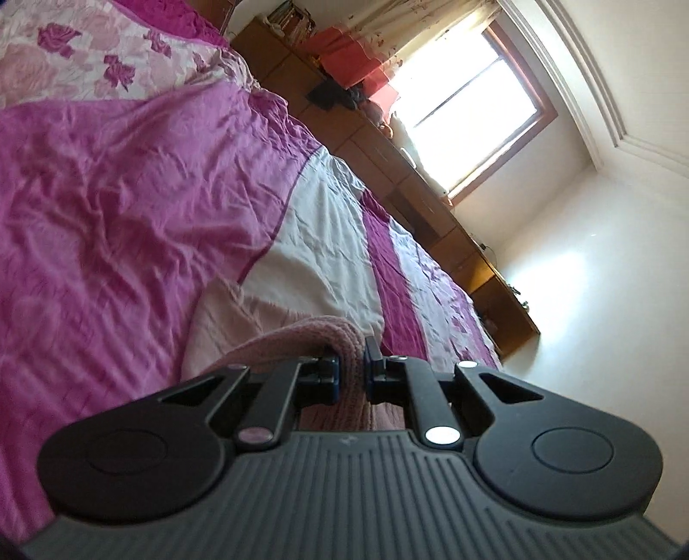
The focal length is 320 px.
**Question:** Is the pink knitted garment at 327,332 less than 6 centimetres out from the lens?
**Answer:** No

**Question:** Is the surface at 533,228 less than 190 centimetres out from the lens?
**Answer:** No

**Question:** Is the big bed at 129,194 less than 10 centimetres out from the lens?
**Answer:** No

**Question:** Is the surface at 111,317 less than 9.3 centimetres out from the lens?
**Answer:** No

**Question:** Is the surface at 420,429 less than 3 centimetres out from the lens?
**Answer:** No

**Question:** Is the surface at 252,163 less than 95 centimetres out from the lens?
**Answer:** Yes

